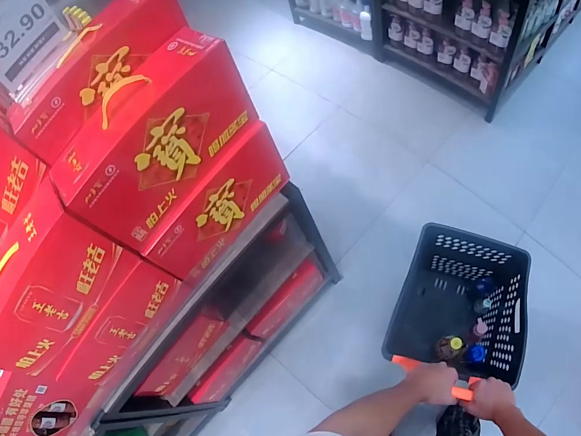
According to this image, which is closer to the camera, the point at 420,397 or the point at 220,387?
the point at 420,397

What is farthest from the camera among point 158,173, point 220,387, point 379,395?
point 220,387

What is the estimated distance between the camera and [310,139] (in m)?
2.005

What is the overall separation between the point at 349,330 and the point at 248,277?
2.154 ft

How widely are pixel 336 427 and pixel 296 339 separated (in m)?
1.152

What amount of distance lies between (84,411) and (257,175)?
716 millimetres

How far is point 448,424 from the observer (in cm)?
102.9

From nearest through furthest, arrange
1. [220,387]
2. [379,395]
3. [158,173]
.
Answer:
[379,395]
[158,173]
[220,387]

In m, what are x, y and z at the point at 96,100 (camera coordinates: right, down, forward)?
(-0.327, -0.195, 0.513)

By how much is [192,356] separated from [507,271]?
1.066 metres

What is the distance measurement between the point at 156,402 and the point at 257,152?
0.877m

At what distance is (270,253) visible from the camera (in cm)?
95.8

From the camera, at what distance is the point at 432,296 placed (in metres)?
1.377

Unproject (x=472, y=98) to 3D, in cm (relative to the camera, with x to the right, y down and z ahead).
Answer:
(105.9, -74.7, 188.5)

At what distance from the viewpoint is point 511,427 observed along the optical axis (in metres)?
0.449

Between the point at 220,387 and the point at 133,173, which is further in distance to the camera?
the point at 220,387

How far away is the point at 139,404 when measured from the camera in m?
0.922

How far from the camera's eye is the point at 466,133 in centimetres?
175.7

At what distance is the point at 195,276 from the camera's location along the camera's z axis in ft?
2.540

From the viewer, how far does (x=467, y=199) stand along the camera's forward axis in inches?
63.86

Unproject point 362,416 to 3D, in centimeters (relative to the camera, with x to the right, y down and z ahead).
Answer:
(9.0, 27.0, 43.1)

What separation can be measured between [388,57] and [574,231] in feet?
4.860
